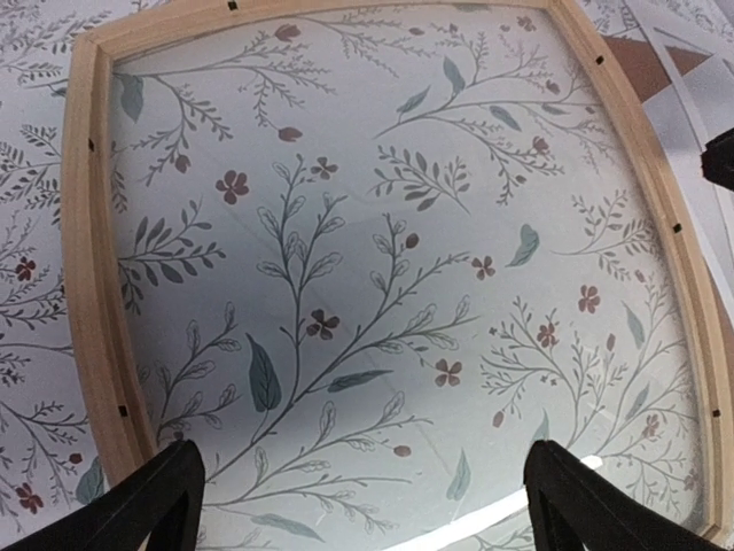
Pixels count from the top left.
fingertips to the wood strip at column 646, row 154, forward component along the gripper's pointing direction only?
15 centimeters
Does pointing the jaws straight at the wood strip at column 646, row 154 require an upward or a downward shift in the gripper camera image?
up
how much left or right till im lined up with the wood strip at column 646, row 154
18 centimeters to the right
